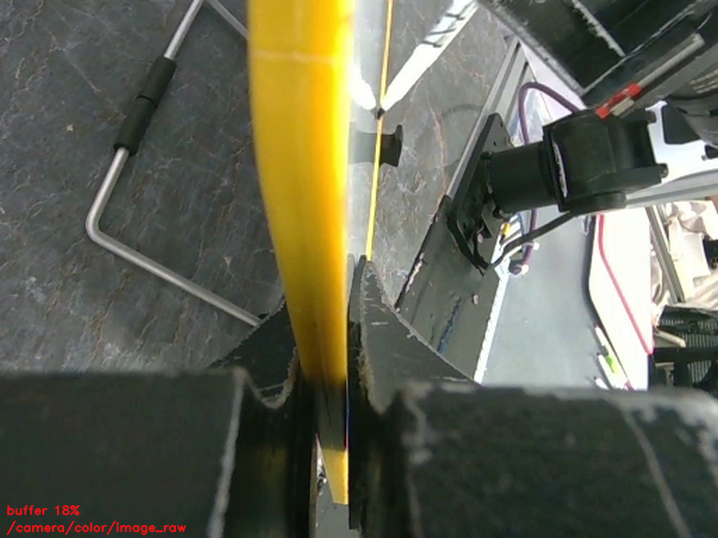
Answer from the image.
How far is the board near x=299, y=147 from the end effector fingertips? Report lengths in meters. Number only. 0.091
